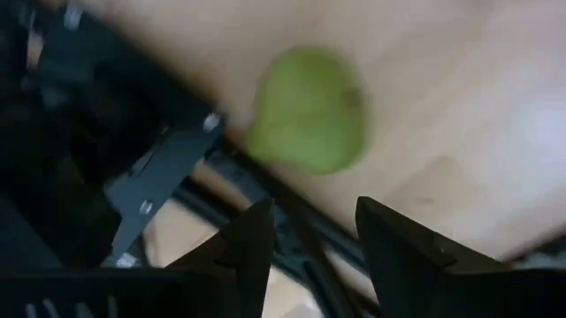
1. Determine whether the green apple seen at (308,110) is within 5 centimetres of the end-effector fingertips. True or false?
false
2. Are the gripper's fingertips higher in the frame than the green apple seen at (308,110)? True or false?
false
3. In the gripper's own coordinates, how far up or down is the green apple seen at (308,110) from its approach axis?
up by 2.0 centimetres
